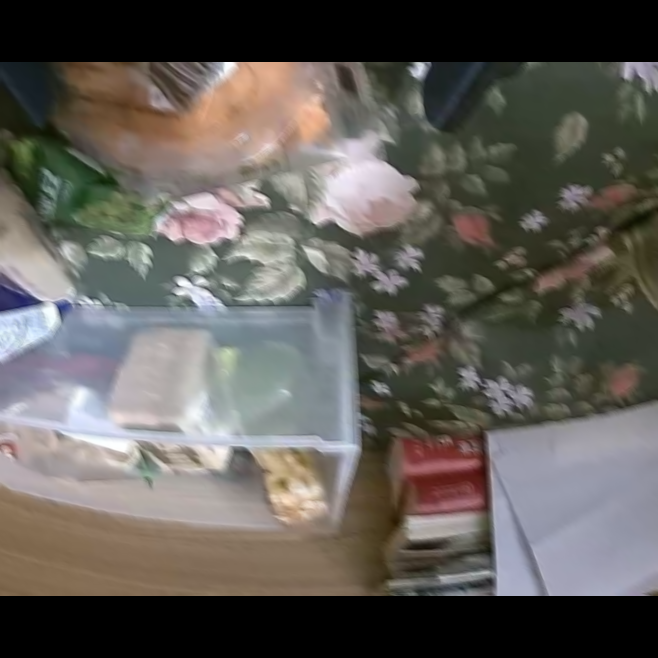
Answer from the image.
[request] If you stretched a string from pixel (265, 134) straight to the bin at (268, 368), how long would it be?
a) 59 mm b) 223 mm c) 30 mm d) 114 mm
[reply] d) 114 mm
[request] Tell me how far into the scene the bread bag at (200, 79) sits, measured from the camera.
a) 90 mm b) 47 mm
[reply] a) 90 mm
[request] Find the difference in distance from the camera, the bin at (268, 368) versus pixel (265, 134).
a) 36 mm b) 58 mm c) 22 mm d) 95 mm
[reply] d) 95 mm
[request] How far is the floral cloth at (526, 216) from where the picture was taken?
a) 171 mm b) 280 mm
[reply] a) 171 mm
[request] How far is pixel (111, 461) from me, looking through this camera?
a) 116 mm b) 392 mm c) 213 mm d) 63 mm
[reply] c) 213 mm
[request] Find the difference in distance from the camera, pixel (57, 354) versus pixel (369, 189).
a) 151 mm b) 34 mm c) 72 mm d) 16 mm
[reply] b) 34 mm
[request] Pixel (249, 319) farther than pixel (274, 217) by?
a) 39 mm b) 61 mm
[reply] a) 39 mm
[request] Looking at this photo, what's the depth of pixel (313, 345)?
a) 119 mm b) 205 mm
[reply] b) 205 mm
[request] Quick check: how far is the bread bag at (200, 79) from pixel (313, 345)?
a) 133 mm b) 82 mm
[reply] a) 133 mm
